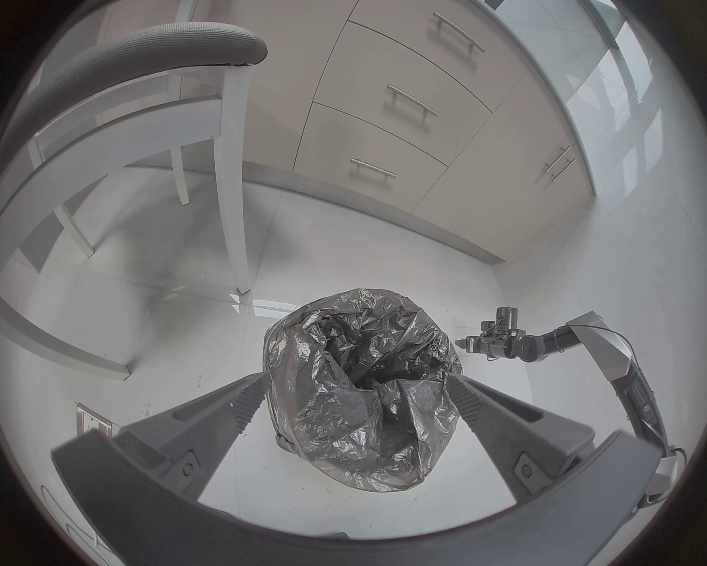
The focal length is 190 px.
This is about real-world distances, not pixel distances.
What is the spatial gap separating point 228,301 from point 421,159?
66.5cm

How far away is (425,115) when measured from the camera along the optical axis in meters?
0.388

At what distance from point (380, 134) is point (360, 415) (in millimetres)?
616

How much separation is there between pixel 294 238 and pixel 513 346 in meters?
0.665

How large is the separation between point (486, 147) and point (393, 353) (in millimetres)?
670

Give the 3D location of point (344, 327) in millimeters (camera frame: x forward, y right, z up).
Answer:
(225, -10, -51)

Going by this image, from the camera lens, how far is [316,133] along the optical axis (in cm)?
43.8

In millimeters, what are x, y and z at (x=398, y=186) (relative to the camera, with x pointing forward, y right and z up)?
(598, 154, 333)

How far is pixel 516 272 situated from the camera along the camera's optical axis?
3.014 ft

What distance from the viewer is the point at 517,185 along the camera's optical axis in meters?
0.540

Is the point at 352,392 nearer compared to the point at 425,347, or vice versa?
the point at 352,392

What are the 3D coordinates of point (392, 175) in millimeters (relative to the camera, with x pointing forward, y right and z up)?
(543, 123, 342)

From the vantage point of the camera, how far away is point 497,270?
1.044 metres

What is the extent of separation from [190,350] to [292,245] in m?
0.376

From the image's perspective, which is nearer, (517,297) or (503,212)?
(503,212)

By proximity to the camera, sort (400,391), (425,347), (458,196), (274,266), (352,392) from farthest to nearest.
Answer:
(458,196) > (274,266) > (425,347) > (400,391) > (352,392)

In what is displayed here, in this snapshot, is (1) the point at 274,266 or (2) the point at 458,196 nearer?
(1) the point at 274,266

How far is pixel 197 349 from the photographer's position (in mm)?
311

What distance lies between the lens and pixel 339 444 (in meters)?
0.136

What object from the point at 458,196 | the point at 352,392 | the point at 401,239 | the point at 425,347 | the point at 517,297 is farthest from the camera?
the point at 517,297

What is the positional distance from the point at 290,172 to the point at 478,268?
1075 mm

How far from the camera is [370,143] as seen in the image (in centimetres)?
46.9

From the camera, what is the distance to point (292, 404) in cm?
14.6
